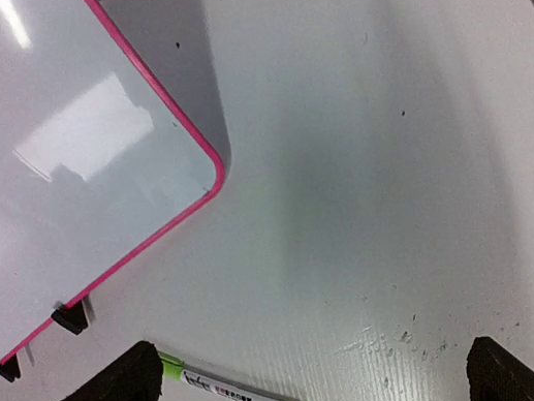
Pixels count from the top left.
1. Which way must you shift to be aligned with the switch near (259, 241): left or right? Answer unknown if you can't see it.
unknown
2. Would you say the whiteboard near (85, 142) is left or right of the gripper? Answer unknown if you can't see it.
The whiteboard near (85, 142) is positioned to the gripper's left.
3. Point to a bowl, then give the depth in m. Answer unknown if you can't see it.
unknown
